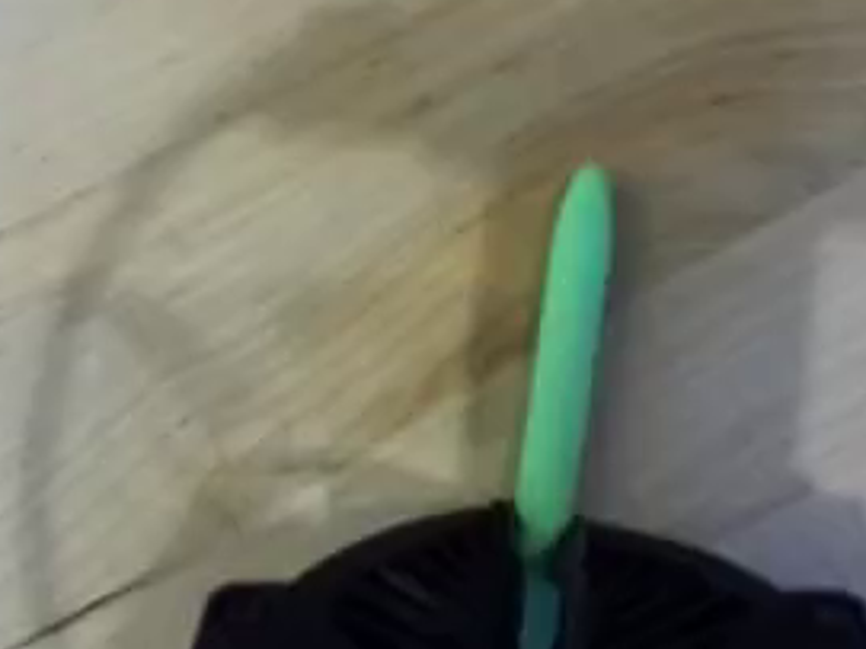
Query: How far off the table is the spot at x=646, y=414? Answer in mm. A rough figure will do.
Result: Approximately 0 millimeters
